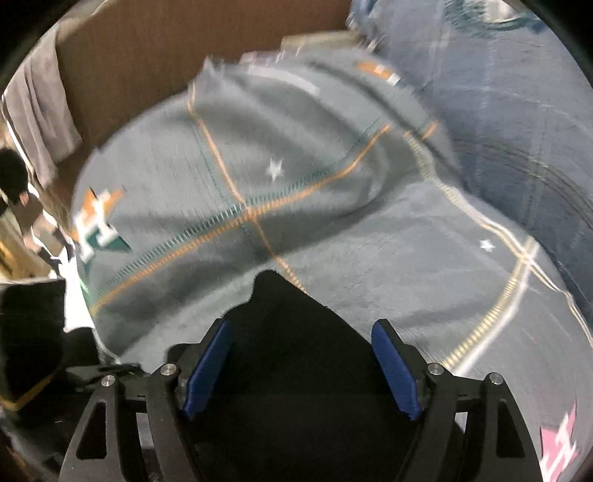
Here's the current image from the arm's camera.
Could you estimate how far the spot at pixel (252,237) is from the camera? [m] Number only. 0.19
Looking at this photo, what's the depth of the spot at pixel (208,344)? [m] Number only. 0.09
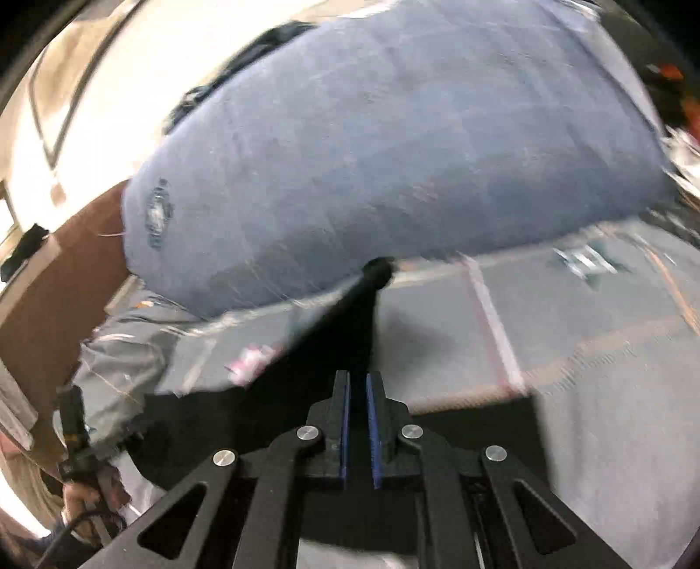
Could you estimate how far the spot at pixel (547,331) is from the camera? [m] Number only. 0.19
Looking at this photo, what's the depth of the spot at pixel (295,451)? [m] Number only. 0.07
